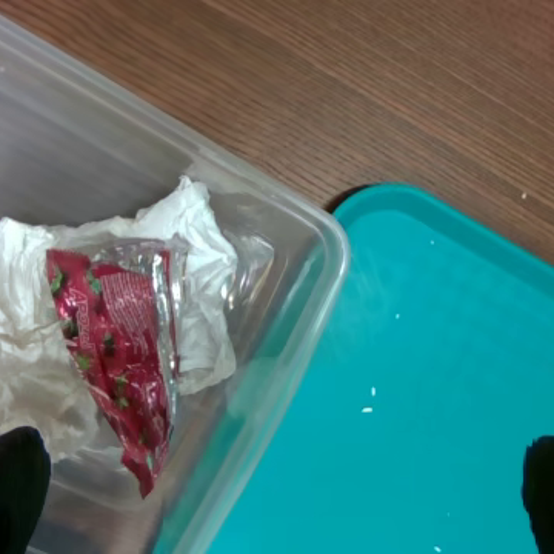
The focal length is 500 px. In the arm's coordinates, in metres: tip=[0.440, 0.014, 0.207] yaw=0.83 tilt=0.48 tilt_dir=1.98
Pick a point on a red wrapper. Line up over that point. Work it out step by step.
Red wrapper: at (113, 290)
Going straight down, the gripper lands at: (218, 333)
Offset right in the picture ≈ -0.052 m
Offset up in the picture ≈ 0.024 m
Picture right, in the arm's axes = (cos(yaw), sin(yaw)) = (cos(0.83), sin(0.83)) = (0.675, 0.738)
Picture up, in the arm's axes = (-sin(yaw), cos(yaw)) = (-0.738, 0.675)
Move = offset right × picture right + offset up × picture up = -0.052 × (0.675, 0.738) + 0.024 × (-0.738, 0.675) = (-0.053, -0.022) m
Target = tip + move = (0.440, 0.014) + (-0.053, -0.022) = (0.387, -0.008) m
Length of the move = √((-0.053)² + (-0.022)²) = 0.057 m
Already lined up (within 0.02 m)? 0.057 ≥ 0.02, so no
